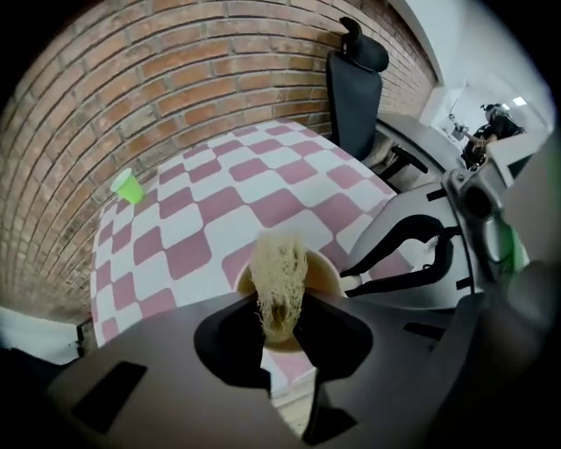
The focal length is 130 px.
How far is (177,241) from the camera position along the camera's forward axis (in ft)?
0.686

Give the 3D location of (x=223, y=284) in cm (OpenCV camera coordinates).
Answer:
(-8.5, 9.1, 17.7)

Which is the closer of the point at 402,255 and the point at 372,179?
the point at 402,255

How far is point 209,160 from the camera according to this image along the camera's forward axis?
0.321 m

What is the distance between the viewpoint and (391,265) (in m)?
0.186

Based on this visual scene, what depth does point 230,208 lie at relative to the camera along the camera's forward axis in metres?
0.242

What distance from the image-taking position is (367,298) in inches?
3.49

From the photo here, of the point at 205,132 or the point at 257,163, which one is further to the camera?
the point at 205,132

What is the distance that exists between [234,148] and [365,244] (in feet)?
1.294

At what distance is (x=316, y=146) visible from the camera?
350 millimetres

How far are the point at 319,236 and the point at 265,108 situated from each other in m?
0.486

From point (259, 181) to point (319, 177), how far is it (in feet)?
0.441

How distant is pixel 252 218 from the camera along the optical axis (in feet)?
0.757

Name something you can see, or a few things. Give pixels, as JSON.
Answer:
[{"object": "black office chair", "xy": [355, 83]}]

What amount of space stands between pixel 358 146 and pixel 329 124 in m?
0.206

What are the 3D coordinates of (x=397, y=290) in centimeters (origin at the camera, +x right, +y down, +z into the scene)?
(8.8, 5.1, 7.4)

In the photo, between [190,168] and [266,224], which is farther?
[190,168]

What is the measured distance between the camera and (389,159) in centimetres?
119.8
